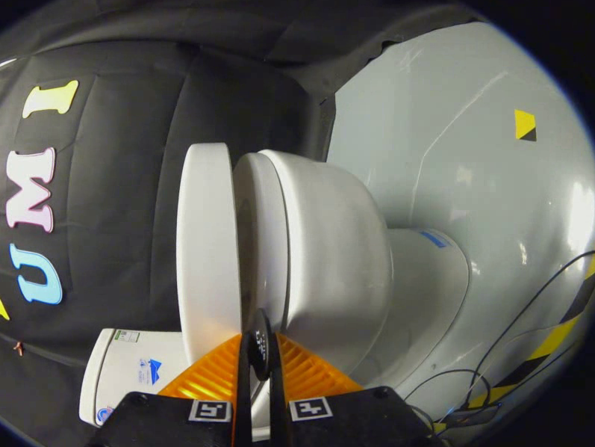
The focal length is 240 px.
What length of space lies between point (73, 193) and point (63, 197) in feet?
0.177

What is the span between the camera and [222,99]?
63.6 centimetres

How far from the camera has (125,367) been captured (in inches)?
10.86

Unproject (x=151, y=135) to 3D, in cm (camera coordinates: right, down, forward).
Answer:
(-42.1, -31.3, 59.2)

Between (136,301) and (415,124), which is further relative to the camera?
(136,301)

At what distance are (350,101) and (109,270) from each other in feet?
3.156

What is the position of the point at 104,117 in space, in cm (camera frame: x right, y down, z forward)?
(-57.8, -40.3, 51.8)

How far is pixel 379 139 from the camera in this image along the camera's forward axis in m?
0.447

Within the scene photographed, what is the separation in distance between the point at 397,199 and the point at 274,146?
1.544ft

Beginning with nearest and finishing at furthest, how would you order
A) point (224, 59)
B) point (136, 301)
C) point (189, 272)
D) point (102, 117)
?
point (189, 272) < point (102, 117) < point (224, 59) < point (136, 301)

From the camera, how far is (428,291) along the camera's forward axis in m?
0.206

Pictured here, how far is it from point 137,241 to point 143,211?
12.0cm

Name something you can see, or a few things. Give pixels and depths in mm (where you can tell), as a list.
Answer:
- glossy grey floor (483, 168)
- seat (261, 244)
- toilet (311, 257)
- tank (124, 369): 270 mm

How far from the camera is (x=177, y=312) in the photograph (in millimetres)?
768

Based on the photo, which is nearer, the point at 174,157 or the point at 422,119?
the point at 422,119

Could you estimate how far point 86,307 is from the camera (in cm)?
64.4

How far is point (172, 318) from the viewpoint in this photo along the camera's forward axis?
76.8 centimetres

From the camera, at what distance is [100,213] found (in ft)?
1.952
